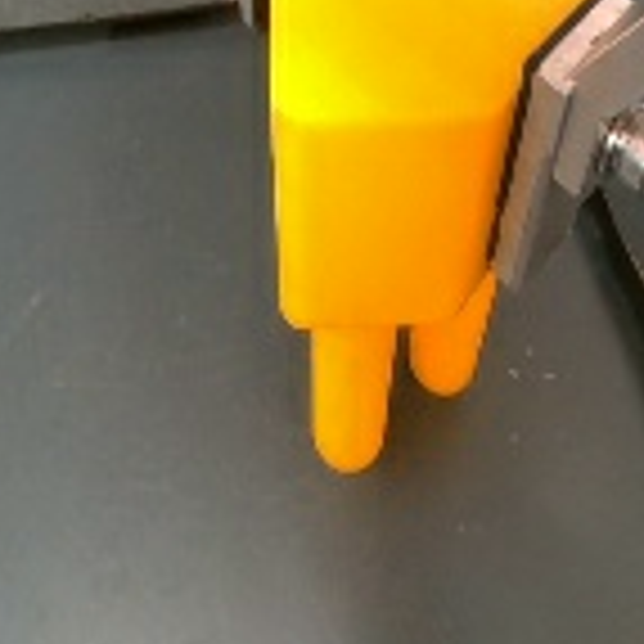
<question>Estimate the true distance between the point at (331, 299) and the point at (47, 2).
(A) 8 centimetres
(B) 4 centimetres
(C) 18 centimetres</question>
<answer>(C) 18 centimetres</answer>
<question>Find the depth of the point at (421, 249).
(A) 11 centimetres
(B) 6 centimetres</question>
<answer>(A) 11 centimetres</answer>
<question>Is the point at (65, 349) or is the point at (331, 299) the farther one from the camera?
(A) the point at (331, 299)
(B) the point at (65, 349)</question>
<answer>(B) the point at (65, 349)</answer>
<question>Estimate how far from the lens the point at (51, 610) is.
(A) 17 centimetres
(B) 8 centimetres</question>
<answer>(A) 17 centimetres</answer>
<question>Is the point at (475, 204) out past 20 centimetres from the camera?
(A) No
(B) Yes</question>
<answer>(A) No</answer>
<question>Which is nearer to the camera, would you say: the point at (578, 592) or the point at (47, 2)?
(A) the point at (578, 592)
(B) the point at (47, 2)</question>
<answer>(A) the point at (578, 592)</answer>
